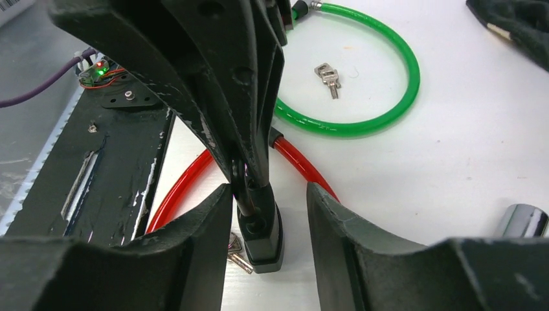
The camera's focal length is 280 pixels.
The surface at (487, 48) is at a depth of 337 mm.
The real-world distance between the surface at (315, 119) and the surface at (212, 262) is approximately 219 mm.
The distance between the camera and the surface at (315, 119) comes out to 291 mm.
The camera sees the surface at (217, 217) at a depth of 106 mm.
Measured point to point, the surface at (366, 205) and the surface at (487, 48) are 270 mm apart.
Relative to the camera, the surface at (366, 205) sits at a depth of 235 mm.
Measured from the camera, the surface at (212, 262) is 97 mm away.
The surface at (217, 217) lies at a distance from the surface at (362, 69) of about 287 mm.
